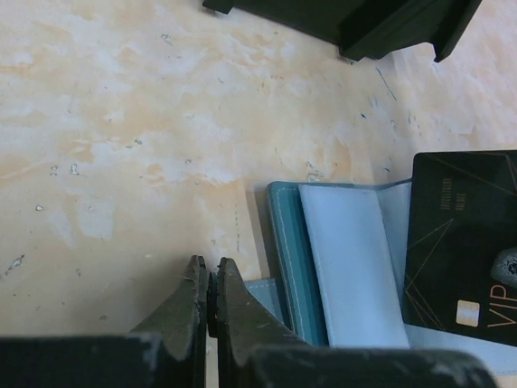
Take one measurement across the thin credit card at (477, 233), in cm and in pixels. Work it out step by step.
Actual span ≈ 8.3 cm
Endpoints: (469, 336), (485, 152)
Span in the image = √((485 − 469)² + (336 − 152)²) = 185 px
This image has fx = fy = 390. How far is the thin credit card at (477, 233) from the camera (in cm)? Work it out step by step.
Distance = focal length × actual span ÷ span in the image = 390 × 8.3 ÷ 185 = 17.5 cm
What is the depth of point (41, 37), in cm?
14.9
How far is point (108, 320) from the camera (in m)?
0.134
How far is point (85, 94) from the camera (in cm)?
15.2
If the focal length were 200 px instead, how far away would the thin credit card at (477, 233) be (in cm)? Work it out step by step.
Distance = focal length × actual span ÷ span in the image = 200 × 8.3 ÷ 185 = 9.0 cm
